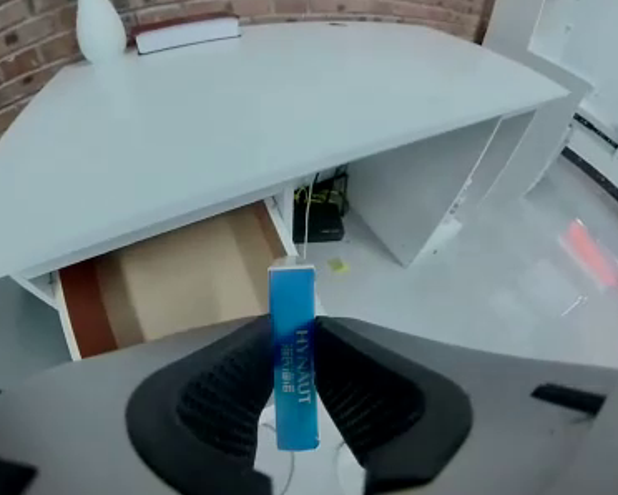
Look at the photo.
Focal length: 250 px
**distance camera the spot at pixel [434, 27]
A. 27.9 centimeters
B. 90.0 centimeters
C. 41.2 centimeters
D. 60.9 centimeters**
B

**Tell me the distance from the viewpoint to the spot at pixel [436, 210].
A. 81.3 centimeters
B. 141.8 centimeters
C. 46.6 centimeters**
A

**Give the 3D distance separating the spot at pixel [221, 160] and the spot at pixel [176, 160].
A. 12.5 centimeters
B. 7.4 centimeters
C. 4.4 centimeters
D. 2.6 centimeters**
C

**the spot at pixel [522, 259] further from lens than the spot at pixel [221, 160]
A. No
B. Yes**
B

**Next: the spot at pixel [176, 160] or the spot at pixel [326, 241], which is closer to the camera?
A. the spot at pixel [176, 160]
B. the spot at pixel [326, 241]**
A

